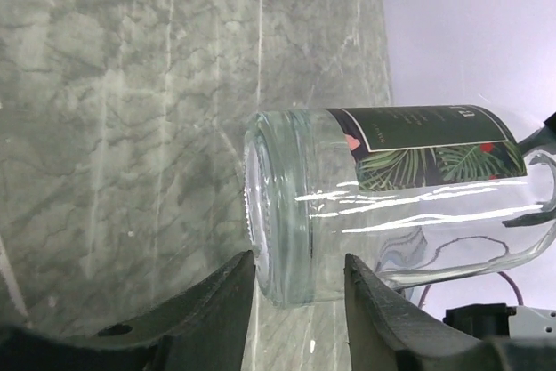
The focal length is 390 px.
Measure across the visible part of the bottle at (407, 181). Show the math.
Physical size ~ 8.0 cm
Edge pixels: (403, 107), (415, 285)
Apparent size = sqrt((415 - 403)**2 + (285 - 107)**2) = 178 px
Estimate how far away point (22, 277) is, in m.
0.112
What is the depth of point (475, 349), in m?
0.037
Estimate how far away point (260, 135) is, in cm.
14.7
